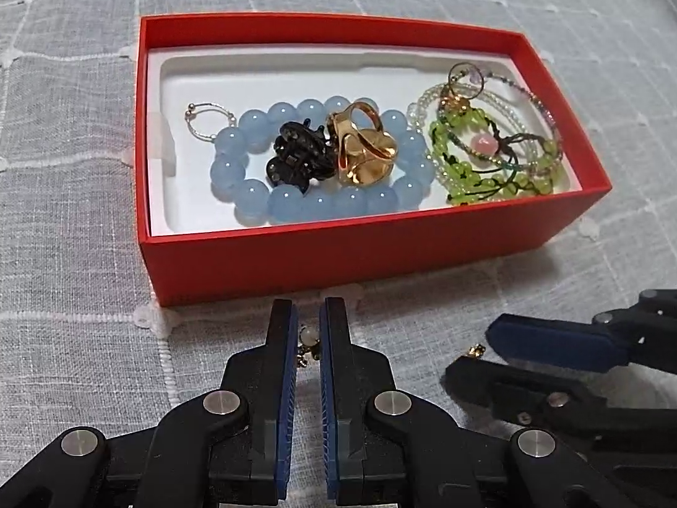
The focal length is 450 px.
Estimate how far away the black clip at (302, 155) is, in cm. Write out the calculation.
Real size ≈ 2.2 cm
Endpoints: (273, 148), (337, 165)
Size in the image = sqrt((337 - 273)^2 + (165 - 148)^2) = 66 px
Depth = focal length * real size / size in the image = 450 * 2.2 / 66 = 15.0 cm
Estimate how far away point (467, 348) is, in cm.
17.0
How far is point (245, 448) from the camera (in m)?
0.07
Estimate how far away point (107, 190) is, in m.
0.17
